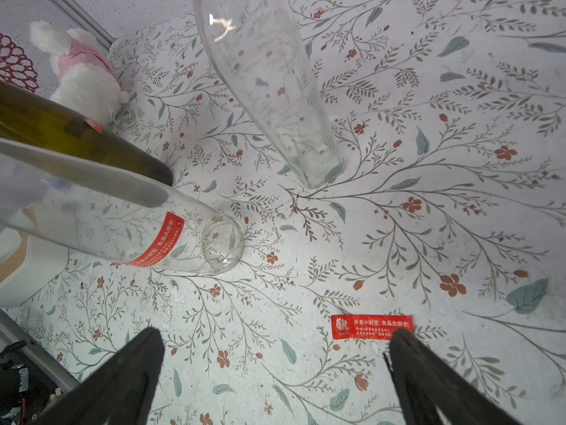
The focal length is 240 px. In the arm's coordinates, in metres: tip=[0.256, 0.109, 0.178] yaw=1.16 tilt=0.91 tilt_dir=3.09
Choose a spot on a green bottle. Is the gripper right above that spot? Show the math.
Green bottle: pixel (31, 118)
Spot straight below the gripper: (345, 323)
Error right in the picture ≈ -0.282 m
Error up in the picture ≈ 0.185 m
Picture right, in the arm's axes = (cos(yaw), sin(yaw)) = (cos(1.16), sin(1.16)) = (0.399, 0.917)
Picture up, in the arm's axes = (-sin(yaw), cos(yaw)) = (-0.917, 0.399)
Move = error right × picture right + error up × picture up = -0.282 × (0.399, 0.917) + 0.185 × (-0.917, 0.399) = (-0.282, -0.185) m
Goal = tip + move = (0.256, 0.109) + (-0.282, -0.185) = (-0.026, -0.076) m
Length of the move = √((-0.282)² + (-0.185)²) = 0.337 m
Lined up (within 0.02 m)? 0.337 ≥ 0.02, so no
